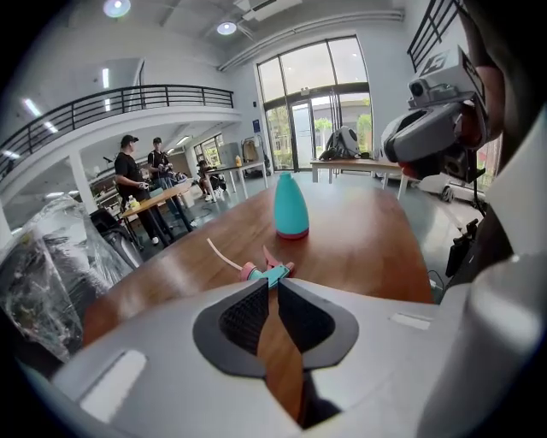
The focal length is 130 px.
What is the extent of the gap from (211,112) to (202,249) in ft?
16.406

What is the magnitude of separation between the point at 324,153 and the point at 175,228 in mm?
2615

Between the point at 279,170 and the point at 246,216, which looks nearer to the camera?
the point at 246,216

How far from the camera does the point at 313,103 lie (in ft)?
10.509

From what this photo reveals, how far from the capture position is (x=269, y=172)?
4.902 metres

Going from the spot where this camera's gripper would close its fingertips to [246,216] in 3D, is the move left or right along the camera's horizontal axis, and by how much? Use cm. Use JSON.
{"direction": "left", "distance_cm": 9.9}

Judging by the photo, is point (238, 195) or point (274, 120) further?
point (274, 120)

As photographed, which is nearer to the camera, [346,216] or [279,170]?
[346,216]

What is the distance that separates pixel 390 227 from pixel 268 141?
508.0 cm

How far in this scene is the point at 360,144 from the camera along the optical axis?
10.275 ft

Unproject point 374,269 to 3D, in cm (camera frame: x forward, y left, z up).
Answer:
(17.8, -17.4, -9.4)

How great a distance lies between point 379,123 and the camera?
7.798 feet

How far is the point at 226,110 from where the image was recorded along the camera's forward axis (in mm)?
3761

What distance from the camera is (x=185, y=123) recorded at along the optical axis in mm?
3043

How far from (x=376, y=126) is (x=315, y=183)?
3.794m

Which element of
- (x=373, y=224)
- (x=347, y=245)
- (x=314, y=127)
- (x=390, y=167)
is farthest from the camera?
(x=314, y=127)

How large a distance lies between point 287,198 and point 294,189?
0.024m

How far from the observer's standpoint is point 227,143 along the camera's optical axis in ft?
16.997

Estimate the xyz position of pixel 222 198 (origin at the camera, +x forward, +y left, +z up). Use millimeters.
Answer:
(3230, 1315, 439)

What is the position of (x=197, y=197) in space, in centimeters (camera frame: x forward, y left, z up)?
(382.7, 246.8, 57.4)

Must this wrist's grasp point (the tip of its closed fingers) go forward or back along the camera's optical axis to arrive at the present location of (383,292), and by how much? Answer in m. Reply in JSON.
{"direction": "forward", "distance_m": 0.030}

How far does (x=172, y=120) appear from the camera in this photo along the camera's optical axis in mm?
2493

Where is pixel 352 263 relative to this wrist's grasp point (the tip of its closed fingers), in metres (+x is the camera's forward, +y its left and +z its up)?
(0.093, -0.135, -0.033)

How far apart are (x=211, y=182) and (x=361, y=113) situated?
4.707 meters

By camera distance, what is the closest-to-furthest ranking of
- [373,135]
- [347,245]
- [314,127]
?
[347,245] → [373,135] → [314,127]

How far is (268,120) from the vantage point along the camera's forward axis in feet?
13.713

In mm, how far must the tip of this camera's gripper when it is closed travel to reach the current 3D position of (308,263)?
134
